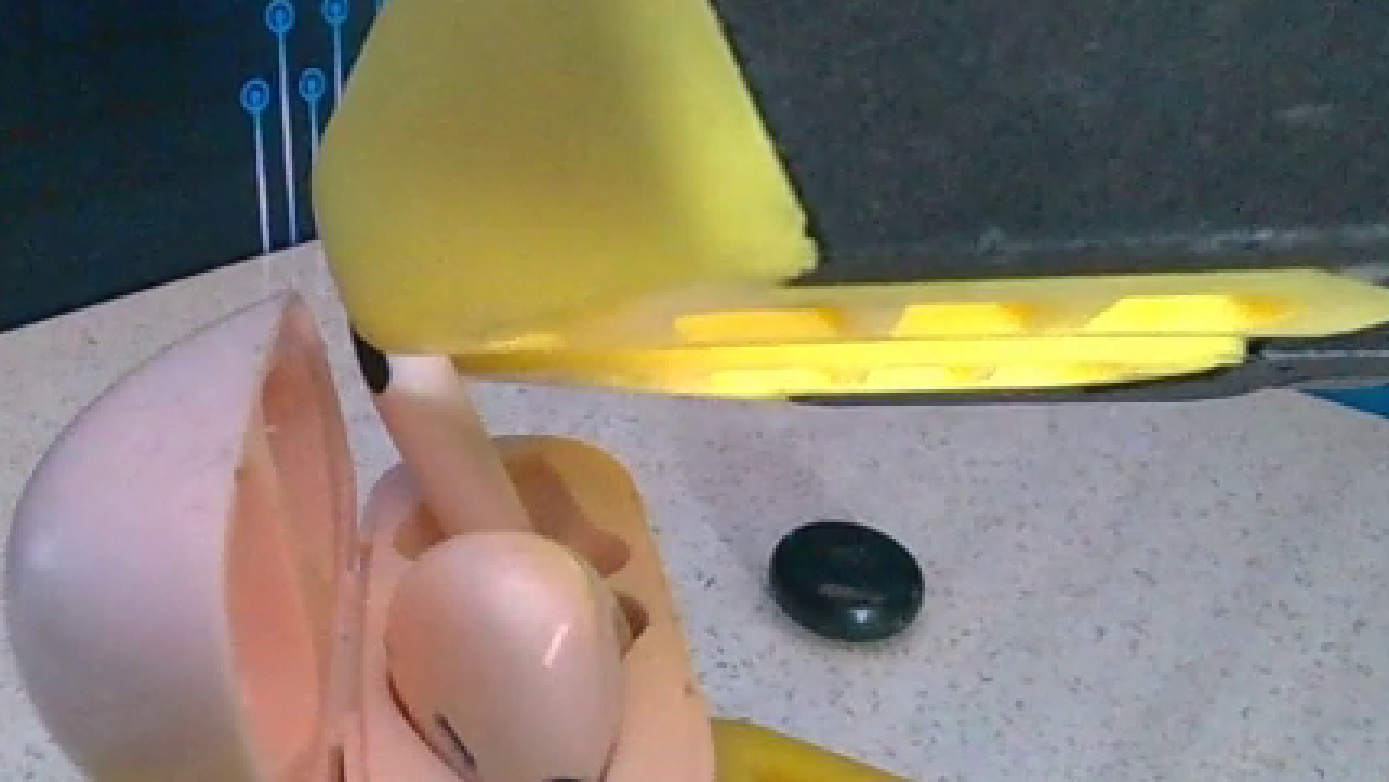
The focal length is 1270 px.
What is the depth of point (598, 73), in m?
0.064
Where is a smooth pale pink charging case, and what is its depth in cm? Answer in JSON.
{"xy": [199, 588], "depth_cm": 5.8}
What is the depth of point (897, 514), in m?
0.466
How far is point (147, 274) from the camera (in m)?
0.642
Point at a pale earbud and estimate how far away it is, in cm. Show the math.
Position in the image: (504, 627)
Edges: (387, 670), (621, 670)
Apparent span = 621 − 387 = 234 px
Physical span ≈ 1.3 cm
Distance = focal length × physical span ÷ apparent span = 1270 × 1.3 ÷ 234 = 7.1 cm
